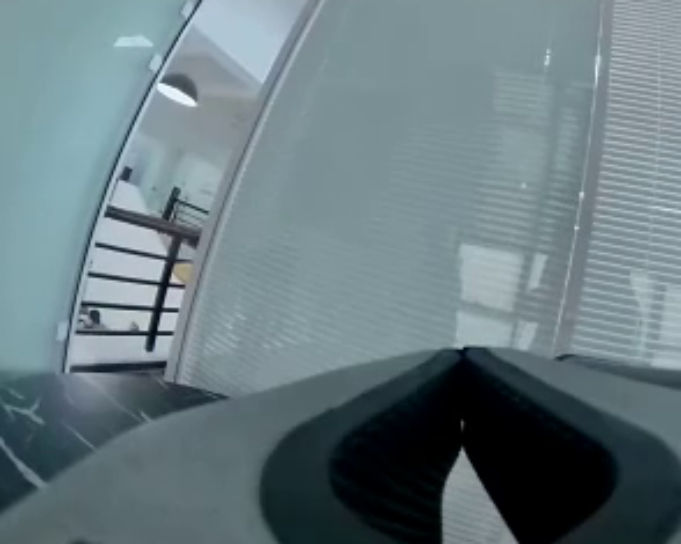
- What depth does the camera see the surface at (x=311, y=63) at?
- Approx. 1155 millimetres.
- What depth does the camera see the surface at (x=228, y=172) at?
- Approx. 1247 millimetres.
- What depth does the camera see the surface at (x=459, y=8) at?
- Approx. 895 millimetres.
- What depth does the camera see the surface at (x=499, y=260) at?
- Approx. 784 millimetres.
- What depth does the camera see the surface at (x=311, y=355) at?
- Approx. 1010 millimetres.
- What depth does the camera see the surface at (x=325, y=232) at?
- Approx. 1028 millimetres.
